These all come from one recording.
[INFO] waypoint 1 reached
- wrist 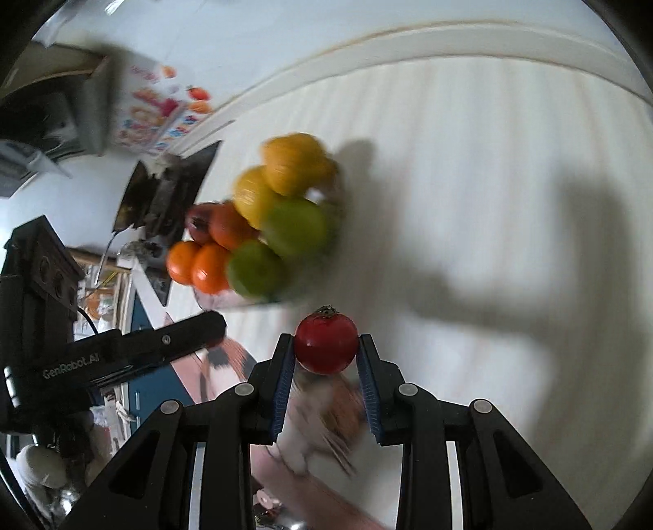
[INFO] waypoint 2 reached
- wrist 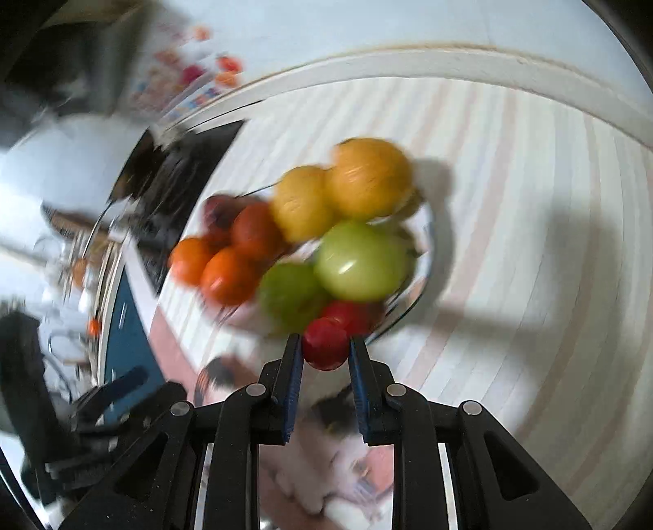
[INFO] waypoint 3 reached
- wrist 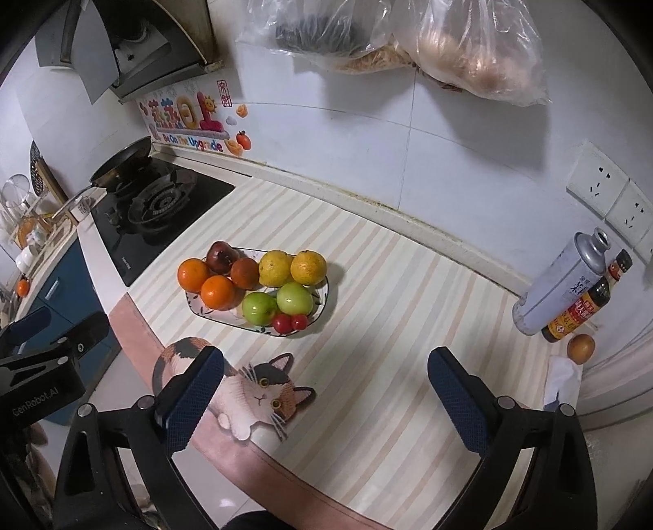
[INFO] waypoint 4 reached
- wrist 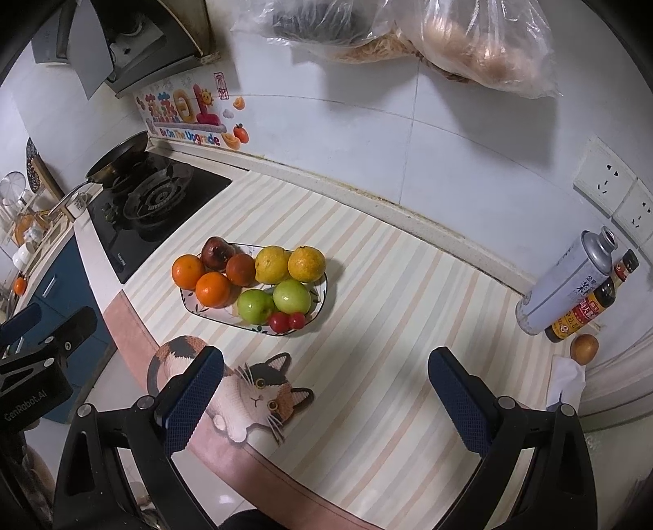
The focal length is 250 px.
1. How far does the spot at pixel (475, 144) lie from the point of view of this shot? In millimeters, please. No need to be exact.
290
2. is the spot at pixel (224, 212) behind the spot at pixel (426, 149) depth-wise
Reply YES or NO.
YES
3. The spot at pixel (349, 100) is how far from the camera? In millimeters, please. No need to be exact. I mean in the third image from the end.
312
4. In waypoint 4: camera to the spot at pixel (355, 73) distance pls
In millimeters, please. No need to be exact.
313
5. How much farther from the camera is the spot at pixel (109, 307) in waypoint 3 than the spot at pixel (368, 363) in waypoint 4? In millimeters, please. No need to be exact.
94
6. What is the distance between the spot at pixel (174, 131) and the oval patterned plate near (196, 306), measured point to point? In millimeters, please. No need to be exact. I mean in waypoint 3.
798
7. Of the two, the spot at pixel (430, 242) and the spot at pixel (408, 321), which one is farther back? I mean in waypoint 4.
spot at pixel (430, 242)
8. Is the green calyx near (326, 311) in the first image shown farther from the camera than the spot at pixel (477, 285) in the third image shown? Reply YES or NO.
NO
